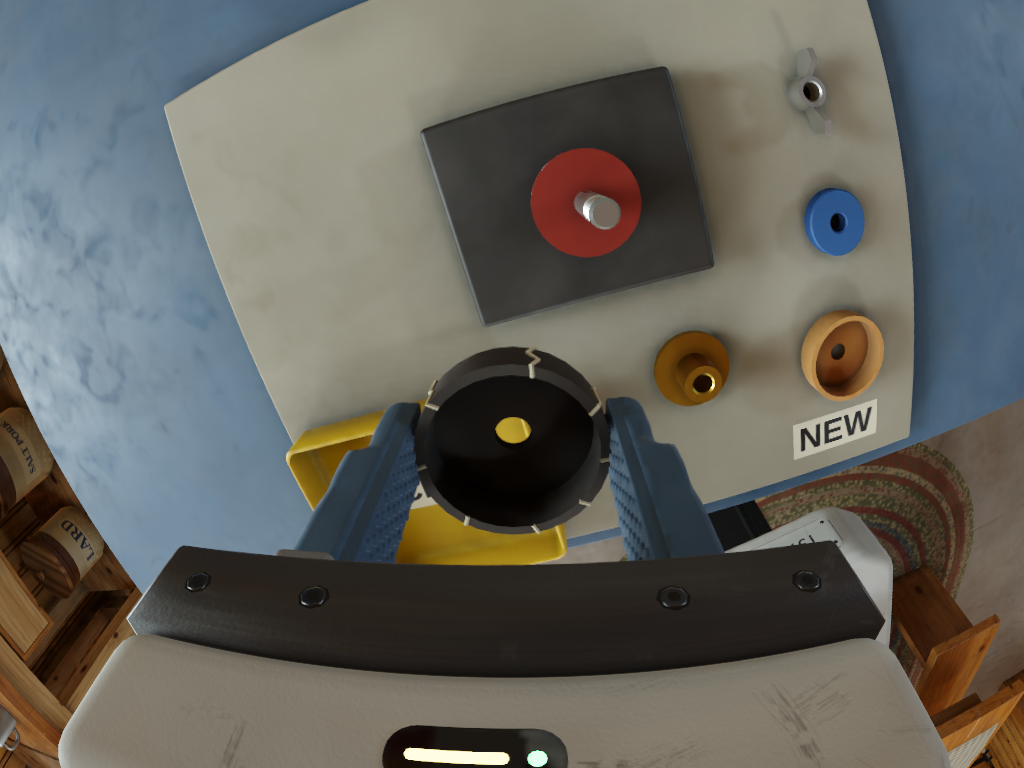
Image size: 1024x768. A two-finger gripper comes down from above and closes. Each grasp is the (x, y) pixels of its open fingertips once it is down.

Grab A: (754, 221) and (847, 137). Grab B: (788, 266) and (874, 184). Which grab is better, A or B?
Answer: B

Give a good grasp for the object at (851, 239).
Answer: [[821, 270], [839, 170]]

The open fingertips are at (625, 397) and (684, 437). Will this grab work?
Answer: No

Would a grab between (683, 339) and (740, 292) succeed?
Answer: No

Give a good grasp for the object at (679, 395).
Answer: [[639, 379], [740, 353]]

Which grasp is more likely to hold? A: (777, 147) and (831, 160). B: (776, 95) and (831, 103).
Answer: B

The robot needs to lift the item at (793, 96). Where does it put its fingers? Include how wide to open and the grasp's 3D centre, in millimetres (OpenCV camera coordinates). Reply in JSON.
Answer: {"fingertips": [[773, 86], [833, 99]], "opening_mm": 40, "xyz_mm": [162, -161, 234]}

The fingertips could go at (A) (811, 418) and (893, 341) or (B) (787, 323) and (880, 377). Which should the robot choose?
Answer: B

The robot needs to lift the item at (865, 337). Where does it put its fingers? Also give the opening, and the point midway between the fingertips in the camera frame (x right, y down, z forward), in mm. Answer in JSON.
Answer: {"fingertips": [[805, 401], [868, 300]], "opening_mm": 78, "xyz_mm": [206, -21, 294]}

